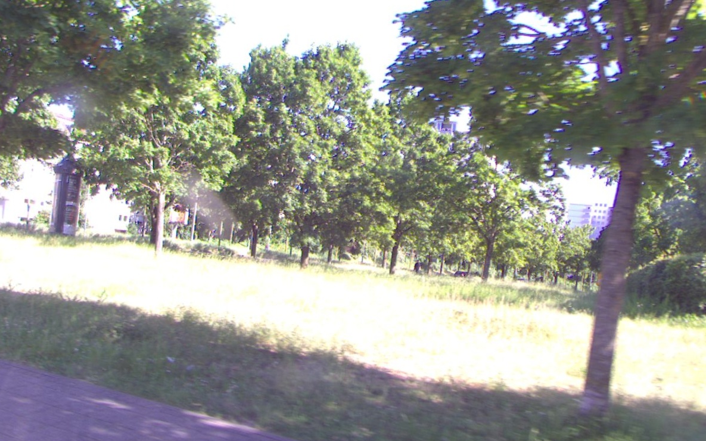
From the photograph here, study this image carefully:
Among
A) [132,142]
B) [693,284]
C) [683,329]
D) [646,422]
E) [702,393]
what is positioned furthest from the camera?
[132,142]

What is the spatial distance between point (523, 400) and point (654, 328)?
11799mm

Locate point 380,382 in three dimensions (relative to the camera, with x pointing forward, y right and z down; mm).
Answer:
(6351, 296, 1717)

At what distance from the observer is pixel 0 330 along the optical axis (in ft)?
21.0

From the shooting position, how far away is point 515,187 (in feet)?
86.6

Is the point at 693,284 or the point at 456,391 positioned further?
the point at 693,284

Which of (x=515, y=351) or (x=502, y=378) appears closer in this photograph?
(x=502, y=378)

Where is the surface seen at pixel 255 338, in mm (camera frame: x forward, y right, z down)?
(7821, -1331, 1546)

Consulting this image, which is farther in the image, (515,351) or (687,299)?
(687,299)

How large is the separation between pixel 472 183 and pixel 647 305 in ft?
35.2

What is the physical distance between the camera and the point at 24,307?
811 centimetres

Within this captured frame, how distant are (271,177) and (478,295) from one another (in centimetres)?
1456

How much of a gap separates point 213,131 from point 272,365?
20.1 m

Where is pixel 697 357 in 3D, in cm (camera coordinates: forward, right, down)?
(1064, 624, 240)

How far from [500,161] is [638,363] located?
252 inches

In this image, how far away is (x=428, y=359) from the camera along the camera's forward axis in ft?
25.6

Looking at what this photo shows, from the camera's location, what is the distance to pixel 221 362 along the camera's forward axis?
6501mm

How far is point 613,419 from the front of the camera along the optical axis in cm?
523

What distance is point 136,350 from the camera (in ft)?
20.5

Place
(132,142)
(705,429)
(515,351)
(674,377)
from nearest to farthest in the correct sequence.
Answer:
1. (705,429)
2. (674,377)
3. (515,351)
4. (132,142)

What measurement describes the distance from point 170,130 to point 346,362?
776 inches

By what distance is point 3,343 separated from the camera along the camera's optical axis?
589cm

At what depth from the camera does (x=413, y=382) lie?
654cm
